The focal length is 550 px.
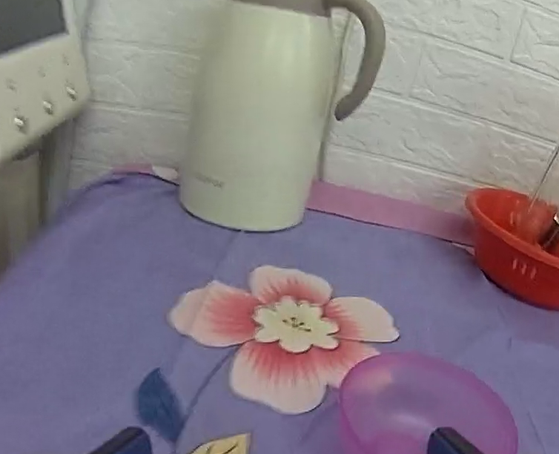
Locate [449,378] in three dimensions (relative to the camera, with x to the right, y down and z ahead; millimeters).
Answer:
(99, 86, 301)

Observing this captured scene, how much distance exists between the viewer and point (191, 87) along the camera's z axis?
60.1cm

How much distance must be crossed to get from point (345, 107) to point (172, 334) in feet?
0.82

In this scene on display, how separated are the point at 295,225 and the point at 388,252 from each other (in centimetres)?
9.4

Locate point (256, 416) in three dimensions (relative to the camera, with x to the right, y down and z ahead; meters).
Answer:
(-0.014, 0.106, 0.300)

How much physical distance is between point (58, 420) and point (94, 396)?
28mm

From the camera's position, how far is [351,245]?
0.53 metres

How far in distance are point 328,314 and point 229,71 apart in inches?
8.80

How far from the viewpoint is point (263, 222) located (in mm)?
514

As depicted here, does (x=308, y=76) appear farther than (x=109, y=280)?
Yes

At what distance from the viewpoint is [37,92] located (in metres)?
0.47

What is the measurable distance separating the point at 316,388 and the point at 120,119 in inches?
16.57

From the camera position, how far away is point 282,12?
44.9cm

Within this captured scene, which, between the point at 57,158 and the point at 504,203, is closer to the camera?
the point at 504,203

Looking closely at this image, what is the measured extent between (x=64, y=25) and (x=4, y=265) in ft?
0.89

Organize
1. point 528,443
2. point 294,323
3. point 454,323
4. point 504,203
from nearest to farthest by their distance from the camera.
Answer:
1. point 528,443
2. point 294,323
3. point 454,323
4. point 504,203

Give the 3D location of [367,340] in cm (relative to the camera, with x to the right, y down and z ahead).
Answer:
(6.3, 8.1, 38.9)

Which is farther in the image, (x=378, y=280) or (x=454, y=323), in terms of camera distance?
(x=378, y=280)

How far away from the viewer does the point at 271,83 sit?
18.27 inches

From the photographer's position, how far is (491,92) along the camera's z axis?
1.895 ft

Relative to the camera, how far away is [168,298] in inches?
15.34

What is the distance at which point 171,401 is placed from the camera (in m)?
0.30

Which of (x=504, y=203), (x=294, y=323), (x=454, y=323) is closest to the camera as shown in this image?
(x=294, y=323)
